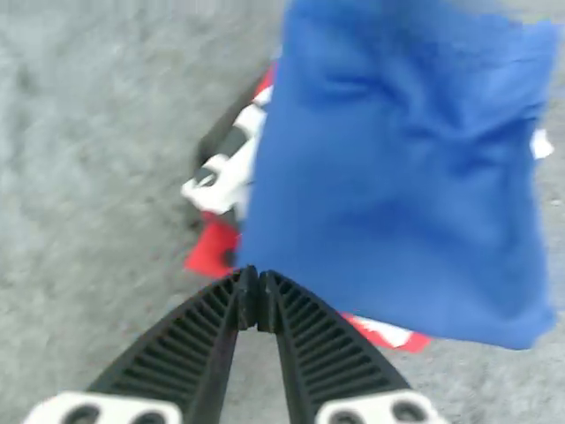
Report the depth value at the folded blue shirt at (x=406, y=169). Answer in millimeters.

about 199 mm

Checking: how far is point (x=519, y=373) from my camera right now? Answer in millimeters.

about 292 mm

Which of the two, point (x=240, y=76) or point (x=465, y=94), is further from the camera?

point (x=240, y=76)

Say the depth of point (x=511, y=188). Answer in millimeters.

about 201 mm

If you measured from the camera, would point (x=106, y=406) or point (x=84, y=96) be closer?

point (x=106, y=406)

What's the range from the camera to point (x=105, y=49)? Answer in millimeters.

about 225 mm

how far between point (x=84, y=96) and the folded blue shirt at (x=406, y=169)
Answer in millimeters.

about 179 mm

What's the straight distance from point (x=519, y=373) over to point (x=465, y=94)? Answer in millimeters.

about 216 mm

